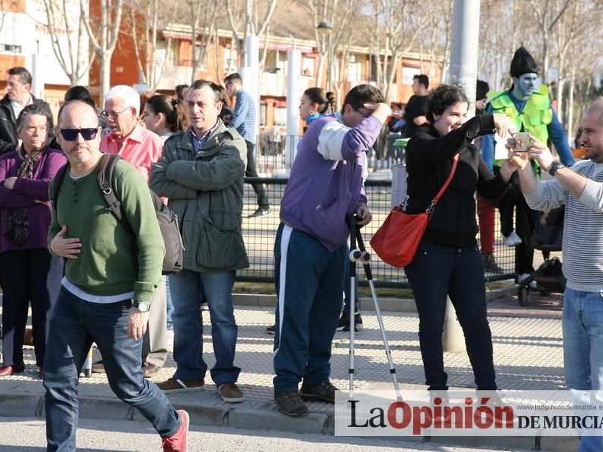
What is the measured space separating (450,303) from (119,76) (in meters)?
61.1

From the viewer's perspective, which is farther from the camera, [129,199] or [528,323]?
[528,323]

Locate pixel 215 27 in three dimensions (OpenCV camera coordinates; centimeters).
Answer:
(-456, -1054, 5178)

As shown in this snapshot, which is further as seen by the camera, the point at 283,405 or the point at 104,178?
the point at 283,405

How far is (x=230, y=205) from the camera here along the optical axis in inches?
268

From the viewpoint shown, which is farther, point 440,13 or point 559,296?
point 440,13

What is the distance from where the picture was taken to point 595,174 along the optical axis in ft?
16.2

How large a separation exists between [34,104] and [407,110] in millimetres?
5281

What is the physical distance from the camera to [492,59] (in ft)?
259

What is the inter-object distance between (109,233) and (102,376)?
250 centimetres

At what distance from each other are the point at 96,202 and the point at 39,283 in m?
2.39

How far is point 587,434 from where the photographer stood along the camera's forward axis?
495 cm

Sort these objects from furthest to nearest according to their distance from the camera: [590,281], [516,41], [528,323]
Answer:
[516,41]
[528,323]
[590,281]

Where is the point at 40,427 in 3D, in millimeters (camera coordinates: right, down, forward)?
(-1740, 1345, 6518)

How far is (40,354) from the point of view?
24.4ft

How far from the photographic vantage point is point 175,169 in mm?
6605

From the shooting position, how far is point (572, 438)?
232 inches

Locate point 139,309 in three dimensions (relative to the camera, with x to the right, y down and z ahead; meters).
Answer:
(-0.85, 0.44, 5.14)

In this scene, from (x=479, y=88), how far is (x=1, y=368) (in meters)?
6.20

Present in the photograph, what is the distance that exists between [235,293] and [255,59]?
1663 cm

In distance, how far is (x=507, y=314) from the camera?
962 centimetres

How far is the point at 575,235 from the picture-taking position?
16.4 ft

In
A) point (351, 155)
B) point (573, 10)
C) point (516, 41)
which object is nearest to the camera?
point (351, 155)
